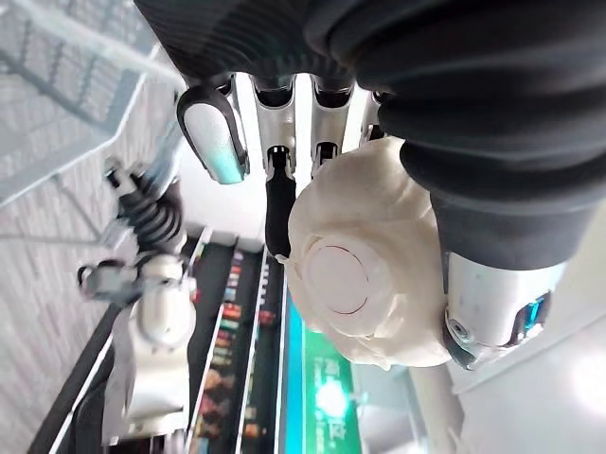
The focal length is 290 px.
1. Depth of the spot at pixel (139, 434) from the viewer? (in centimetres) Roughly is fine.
About 29 centimetres
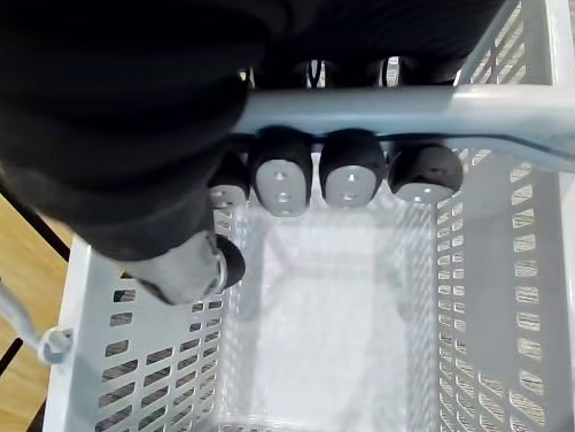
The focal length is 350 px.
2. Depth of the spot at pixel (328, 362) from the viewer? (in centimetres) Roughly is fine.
About 35 centimetres
